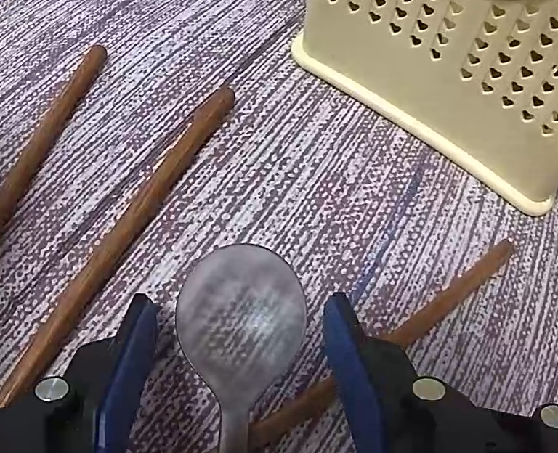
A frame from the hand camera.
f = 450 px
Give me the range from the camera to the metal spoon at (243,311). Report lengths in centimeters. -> 11.8
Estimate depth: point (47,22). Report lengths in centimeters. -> 18.4
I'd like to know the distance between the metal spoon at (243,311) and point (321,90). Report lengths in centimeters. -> 10.4
